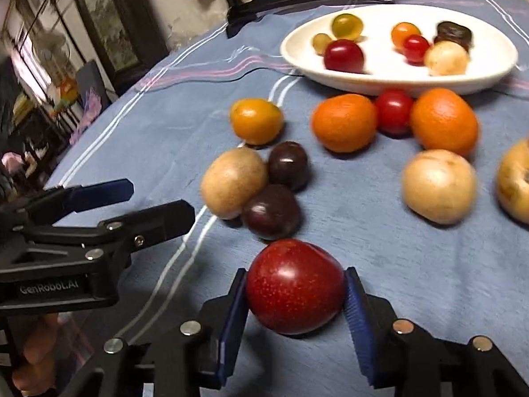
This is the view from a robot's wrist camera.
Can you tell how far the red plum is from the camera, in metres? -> approximately 0.097 m
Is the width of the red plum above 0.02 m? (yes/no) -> yes
